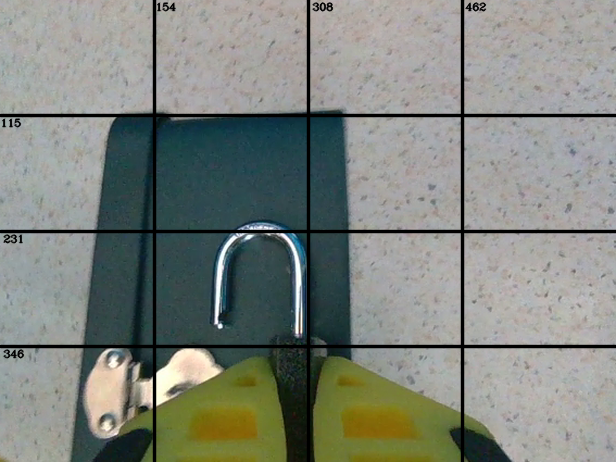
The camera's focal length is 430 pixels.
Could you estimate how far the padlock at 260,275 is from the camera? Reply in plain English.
The scene depth at the padlock at 260,275 is 118 mm.
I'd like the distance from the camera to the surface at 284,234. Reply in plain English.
The range from the camera to the surface at 284,234 is 111 mm.
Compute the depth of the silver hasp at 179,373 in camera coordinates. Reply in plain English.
In camera coordinates, the silver hasp at 179,373 has a depth of 112 mm.
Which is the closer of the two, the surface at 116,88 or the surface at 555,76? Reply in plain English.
From the camera's viewpoint, the closer of the surface at 116,88 and the surface at 555,76 is the surface at 555,76.
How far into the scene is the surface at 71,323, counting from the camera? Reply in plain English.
The z-distance from the camera to the surface at 71,323 is 256 mm.
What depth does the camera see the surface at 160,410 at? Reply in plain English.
The surface at 160,410 sits 69 mm from the camera.
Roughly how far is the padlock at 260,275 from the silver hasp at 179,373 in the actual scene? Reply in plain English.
Measured in 3D, the distance from the padlock at 260,275 to the silver hasp at 179,373 is 34 mm.
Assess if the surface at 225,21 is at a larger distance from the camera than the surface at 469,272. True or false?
True.
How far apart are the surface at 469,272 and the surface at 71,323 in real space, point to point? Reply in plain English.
In the real scene, the surface at 469,272 and the surface at 71,323 are separated by 236 mm, point to point.
